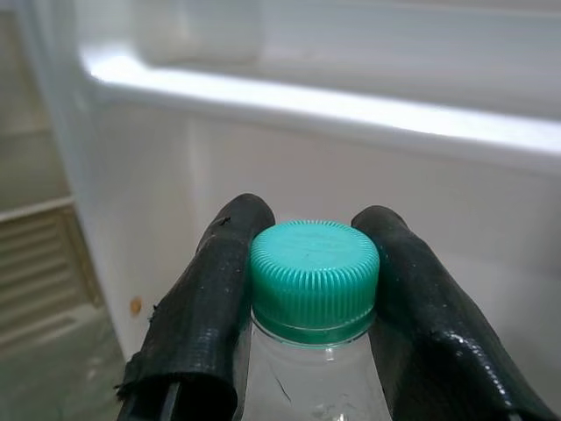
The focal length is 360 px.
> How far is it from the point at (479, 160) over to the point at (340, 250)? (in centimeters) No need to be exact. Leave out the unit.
8
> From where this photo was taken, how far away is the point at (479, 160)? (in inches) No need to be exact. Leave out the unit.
5
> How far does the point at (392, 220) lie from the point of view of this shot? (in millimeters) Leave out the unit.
88
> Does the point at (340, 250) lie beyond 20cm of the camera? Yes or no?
No
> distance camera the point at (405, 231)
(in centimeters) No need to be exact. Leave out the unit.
8
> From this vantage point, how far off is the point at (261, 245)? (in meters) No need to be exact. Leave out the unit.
0.08
